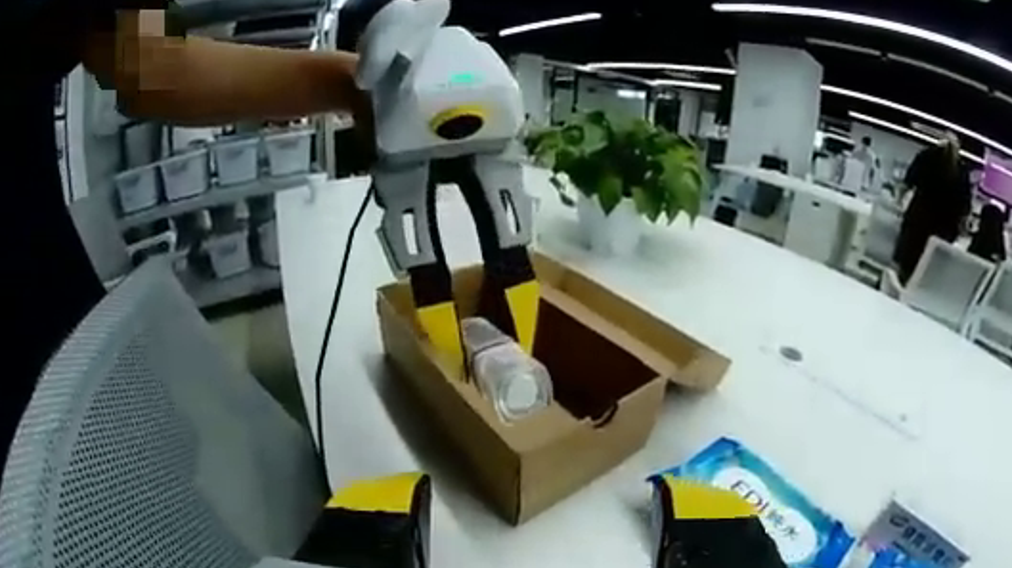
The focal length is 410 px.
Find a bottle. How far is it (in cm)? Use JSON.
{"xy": [509, 377], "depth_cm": 17.8}
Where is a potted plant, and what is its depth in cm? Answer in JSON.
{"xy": [638, 173], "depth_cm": 73.8}
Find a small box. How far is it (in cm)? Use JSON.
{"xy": [238, 152], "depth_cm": 169.6}
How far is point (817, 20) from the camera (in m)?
3.15
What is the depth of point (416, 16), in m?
0.15
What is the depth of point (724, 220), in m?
3.95
